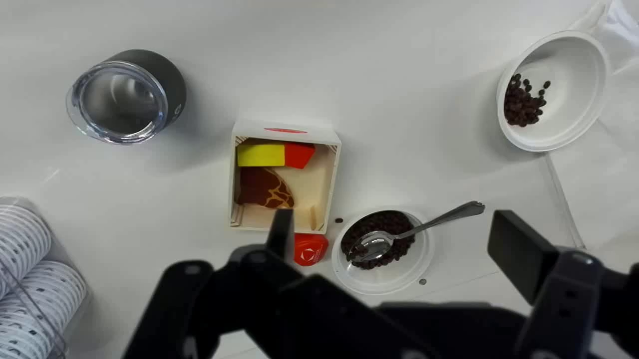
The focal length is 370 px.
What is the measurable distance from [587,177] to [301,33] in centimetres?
55.1

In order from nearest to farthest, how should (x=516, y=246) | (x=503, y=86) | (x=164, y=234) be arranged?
(x=516, y=246), (x=503, y=86), (x=164, y=234)

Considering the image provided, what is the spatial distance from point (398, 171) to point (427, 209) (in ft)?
0.31

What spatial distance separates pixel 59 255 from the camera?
551mm

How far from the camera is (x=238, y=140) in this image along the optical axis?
0.45 metres

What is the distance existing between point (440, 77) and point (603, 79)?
233 mm

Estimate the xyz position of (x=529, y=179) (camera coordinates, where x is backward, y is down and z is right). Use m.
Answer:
(-0.622, -0.002, 0.351)

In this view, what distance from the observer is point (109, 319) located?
2.013 ft

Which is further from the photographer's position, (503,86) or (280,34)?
(503,86)

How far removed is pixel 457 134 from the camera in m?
0.56

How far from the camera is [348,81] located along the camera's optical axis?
0.49m

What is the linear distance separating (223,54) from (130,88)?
0.12 meters

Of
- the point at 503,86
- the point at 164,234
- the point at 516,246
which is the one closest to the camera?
the point at 516,246

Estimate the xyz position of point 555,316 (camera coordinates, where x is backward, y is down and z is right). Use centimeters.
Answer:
(-8.3, 3.1, 5.3)

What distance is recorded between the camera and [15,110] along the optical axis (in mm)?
448

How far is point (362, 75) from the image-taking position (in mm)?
495

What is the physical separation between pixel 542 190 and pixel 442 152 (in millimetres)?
215

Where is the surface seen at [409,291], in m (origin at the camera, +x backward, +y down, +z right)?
(-0.702, 0.214, 0.167)

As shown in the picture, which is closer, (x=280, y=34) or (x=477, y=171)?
(x=280, y=34)

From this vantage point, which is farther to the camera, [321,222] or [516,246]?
[321,222]

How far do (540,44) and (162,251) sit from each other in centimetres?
61.3

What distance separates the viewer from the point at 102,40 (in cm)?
42.7

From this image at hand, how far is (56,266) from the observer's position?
1.791ft
